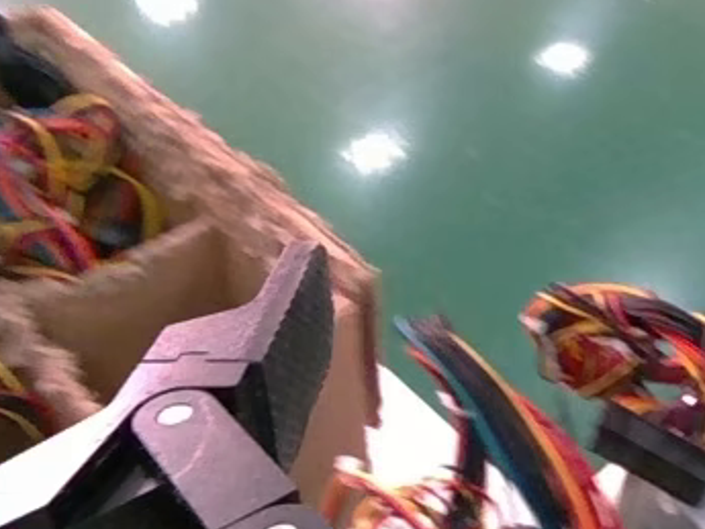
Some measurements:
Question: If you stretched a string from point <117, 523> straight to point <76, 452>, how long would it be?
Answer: 1.0 centimeters

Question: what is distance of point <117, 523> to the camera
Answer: 10.3 centimeters

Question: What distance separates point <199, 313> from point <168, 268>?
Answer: 3.3 centimeters

